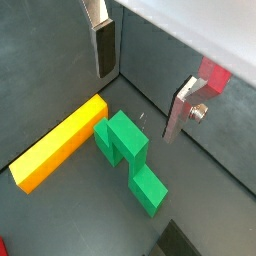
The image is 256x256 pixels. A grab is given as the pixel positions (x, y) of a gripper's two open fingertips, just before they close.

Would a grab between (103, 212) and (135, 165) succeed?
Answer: No

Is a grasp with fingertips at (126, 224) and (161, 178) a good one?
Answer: No

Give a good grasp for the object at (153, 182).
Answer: [[118, 175], [147, 136]]

